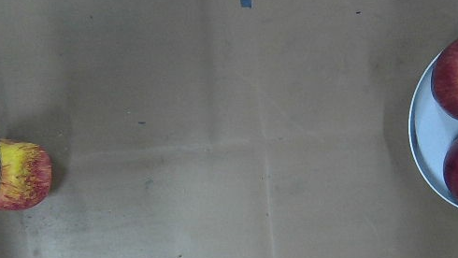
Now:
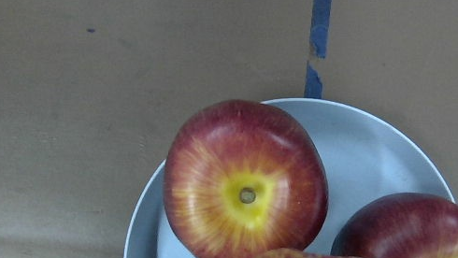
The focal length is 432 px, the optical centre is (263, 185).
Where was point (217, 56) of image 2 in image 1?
[431, 13]
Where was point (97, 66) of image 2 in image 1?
[365, 32]
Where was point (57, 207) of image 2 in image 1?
[355, 117]
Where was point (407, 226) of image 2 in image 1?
out of view
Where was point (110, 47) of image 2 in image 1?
[370, 19]
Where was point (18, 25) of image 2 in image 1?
[317, 18]
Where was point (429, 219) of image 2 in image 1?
out of view
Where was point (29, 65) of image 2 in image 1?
[327, 39]
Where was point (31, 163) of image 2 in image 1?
[337, 94]
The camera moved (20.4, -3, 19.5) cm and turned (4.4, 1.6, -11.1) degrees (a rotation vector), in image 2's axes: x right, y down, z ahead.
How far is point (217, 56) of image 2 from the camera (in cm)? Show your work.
Same point in image 1: (431, 13)
Lens distortion: small
Corrected for the turn = (431, 13) rotated by (-4.4, -1.6, 11.1) degrees = (439, 85)
Parallax in x = 439 - 217 = 222 px
Pixels from centre = 439 - 263 = 176 px
Depth = (focal length * move right - pixels from centre * move ahead) / parallax = (432 * 20.4 - 176 * 19.5) / 222 = (8812.8 - 3432) / 222 = 5380.8 / 222 = 24.2 cm
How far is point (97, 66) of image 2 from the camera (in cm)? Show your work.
Same point in image 1: (365, 32)
Lens distortion: small
Corrected for the turn = (365, 32) rotated by (-4.4, -1.6, 11.1) degrees = (374, 90)
Parallax in x = 374 - 97 = 277 px
Pixels from centre = 374 - 263 = 111 px
Depth = (focal length * move right - pixels from centre * move ahead) / parallax = (432 * 20.4 - 111 * 19.5) / 277 = (8812.8 - 2164.5) / 277 = 6648.3 / 277 = 24.0 cm
